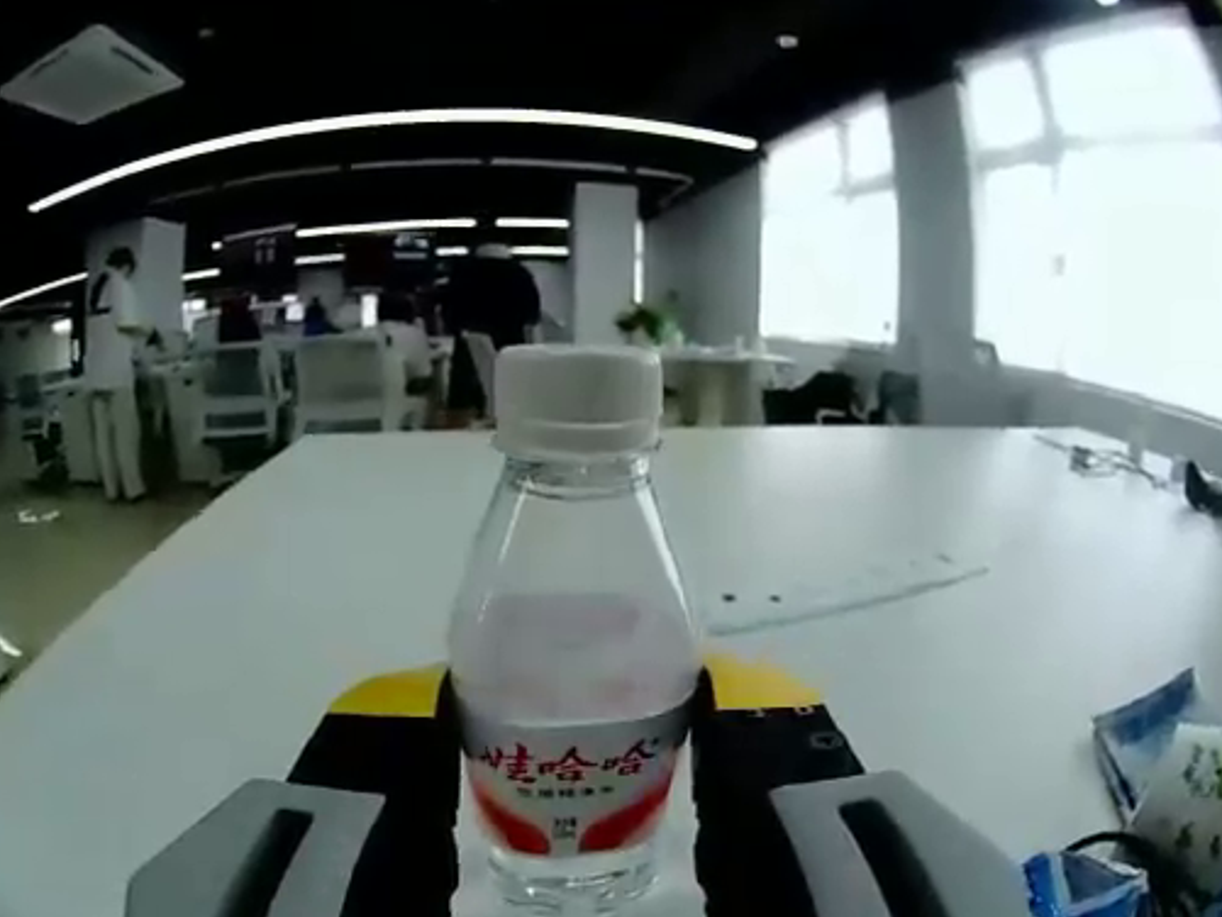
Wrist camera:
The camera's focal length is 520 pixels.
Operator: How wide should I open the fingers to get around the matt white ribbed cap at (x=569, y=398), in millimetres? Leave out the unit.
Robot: 19
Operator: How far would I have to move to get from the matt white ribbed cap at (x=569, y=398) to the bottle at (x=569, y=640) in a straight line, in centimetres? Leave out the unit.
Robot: 4.2
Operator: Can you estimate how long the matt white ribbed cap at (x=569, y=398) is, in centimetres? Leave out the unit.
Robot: 3.1
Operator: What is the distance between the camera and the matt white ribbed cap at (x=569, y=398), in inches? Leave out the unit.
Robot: 3.5
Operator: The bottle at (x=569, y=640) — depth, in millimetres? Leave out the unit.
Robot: 87
